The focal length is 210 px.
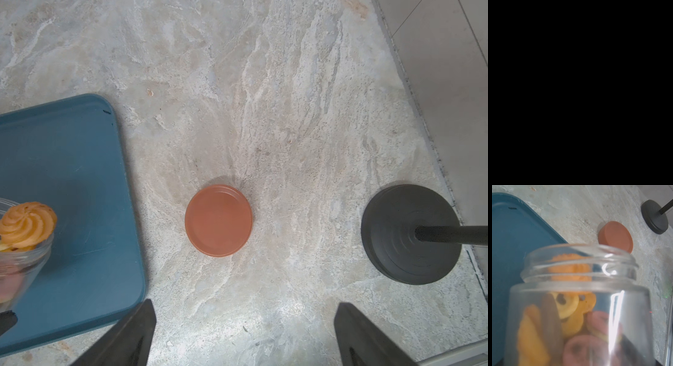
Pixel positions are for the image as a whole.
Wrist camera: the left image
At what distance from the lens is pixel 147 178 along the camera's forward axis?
0.271 metres

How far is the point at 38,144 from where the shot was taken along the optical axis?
0.274 metres

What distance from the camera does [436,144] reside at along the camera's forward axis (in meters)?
0.275

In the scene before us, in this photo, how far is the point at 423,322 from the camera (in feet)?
0.799

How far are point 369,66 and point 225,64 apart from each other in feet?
0.664

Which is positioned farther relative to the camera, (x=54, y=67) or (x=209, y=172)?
(x=54, y=67)

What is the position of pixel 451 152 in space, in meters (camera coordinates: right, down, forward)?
(0.259, -0.034, 0.259)

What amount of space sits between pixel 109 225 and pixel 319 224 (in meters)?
0.266

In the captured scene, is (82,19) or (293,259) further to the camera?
(82,19)

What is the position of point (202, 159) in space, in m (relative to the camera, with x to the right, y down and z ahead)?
(-0.055, -0.028, 0.277)

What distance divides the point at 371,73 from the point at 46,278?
493 millimetres

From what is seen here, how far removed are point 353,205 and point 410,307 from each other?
0.133 metres

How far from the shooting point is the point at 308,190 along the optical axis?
271mm

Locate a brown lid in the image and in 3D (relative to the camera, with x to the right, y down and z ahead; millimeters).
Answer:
(218, 220), at (-31, 44, 247)

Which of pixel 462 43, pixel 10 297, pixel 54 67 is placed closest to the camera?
pixel 10 297

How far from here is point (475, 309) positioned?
0.811 feet

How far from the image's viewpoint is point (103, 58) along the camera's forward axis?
0.300 meters

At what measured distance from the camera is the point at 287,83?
295 mm
